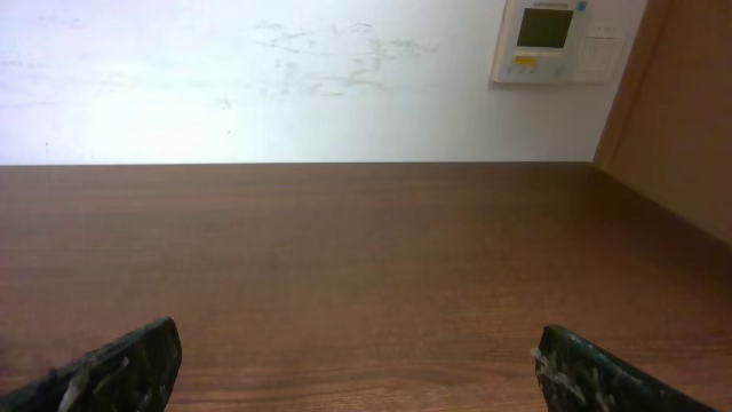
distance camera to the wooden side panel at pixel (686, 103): 522 mm.
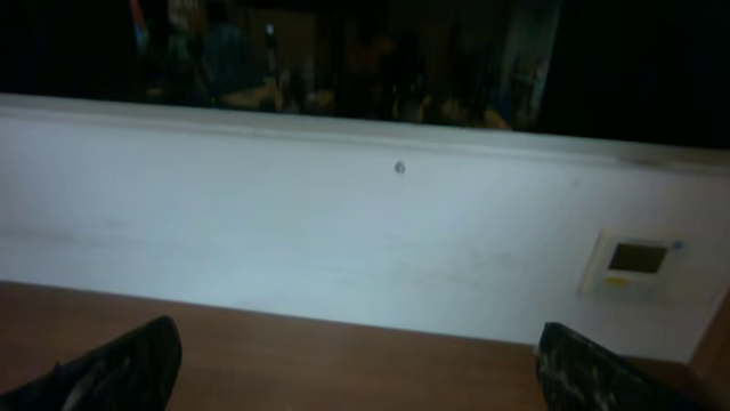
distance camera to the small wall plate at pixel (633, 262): 609 mm.
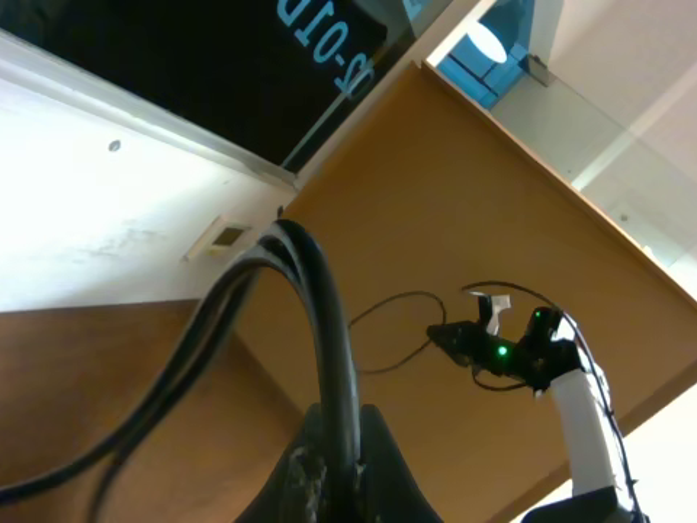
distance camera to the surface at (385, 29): 992 mm.
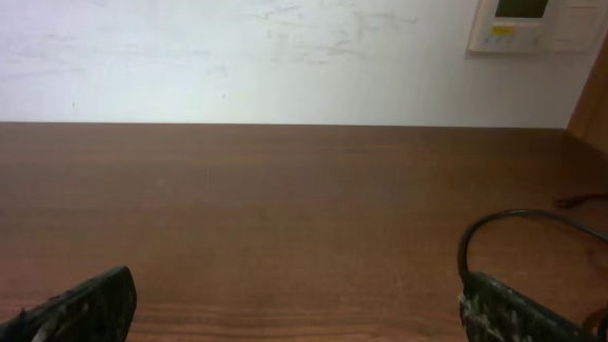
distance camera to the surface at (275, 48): 552 mm.
